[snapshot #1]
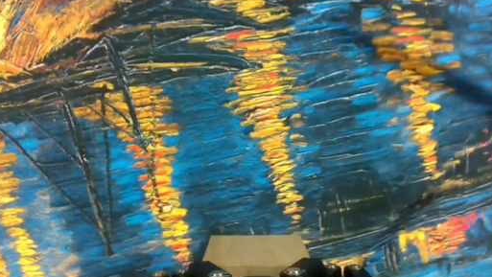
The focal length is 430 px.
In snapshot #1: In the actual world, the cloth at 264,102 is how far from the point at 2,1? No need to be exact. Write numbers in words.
two hundred thirty-one millimetres

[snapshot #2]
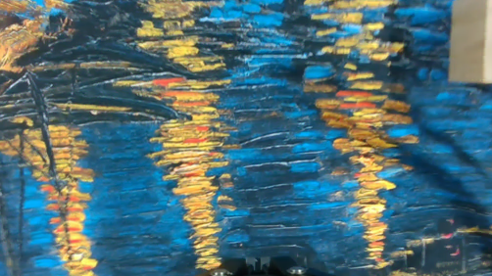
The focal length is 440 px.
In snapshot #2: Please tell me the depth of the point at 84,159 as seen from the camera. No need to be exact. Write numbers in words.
three hundred sixty-nine millimetres

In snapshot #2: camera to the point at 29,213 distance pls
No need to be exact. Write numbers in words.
three hundred eighty millimetres

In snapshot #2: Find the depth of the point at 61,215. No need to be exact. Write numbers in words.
three hundred seventy-nine millimetres

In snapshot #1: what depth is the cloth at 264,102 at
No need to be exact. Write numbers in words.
three hundred ninety-four millimetres

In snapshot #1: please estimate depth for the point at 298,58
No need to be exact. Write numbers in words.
three hundred ninety-three millimetres

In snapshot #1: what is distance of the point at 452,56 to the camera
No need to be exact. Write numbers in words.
four hundred one millimetres

